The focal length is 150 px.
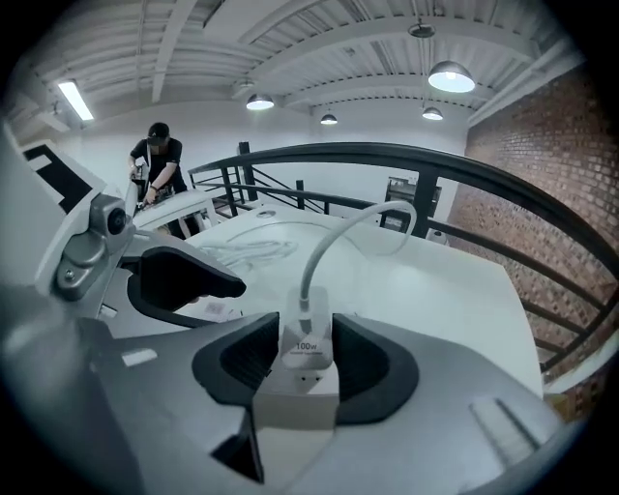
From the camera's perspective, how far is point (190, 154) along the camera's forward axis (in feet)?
7.921

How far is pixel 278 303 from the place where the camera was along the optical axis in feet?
0.611

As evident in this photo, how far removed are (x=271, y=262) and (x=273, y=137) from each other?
186.77 inches

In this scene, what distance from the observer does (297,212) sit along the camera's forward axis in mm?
483

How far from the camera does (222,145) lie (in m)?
2.854

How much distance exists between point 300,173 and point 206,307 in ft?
16.502

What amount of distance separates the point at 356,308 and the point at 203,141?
4.135 m

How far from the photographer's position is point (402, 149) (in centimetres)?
36.7

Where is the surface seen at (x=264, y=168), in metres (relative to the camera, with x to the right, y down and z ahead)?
(-1.192, -2.026, 3.674)

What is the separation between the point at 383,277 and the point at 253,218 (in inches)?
15.76

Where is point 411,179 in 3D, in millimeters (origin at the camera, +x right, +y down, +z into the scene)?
(2978, -1809, 3476)

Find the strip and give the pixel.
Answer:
[300, 411]

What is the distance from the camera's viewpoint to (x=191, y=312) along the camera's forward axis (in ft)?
0.547

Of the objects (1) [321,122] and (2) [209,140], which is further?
(1) [321,122]

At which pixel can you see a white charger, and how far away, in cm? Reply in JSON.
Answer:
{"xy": [309, 350], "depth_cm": 8.9}

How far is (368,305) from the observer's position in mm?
178

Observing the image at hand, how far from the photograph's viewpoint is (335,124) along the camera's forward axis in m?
4.106

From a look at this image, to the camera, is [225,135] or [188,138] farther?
[225,135]

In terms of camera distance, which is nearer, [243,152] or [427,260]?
[427,260]
